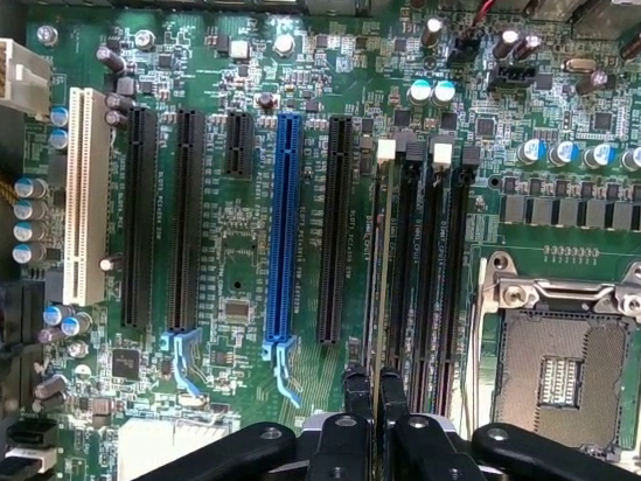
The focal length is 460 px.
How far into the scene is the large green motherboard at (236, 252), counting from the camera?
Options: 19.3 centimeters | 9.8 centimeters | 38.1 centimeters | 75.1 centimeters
19.3 centimeters
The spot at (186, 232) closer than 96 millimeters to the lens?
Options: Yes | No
No
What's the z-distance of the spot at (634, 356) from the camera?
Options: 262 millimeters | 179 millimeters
179 millimeters
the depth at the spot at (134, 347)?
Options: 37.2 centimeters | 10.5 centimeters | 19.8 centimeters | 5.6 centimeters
19.8 centimeters
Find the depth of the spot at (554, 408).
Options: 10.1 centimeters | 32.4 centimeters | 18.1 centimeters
18.1 centimeters
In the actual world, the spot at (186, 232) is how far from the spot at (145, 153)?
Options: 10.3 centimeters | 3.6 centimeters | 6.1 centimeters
3.6 centimeters
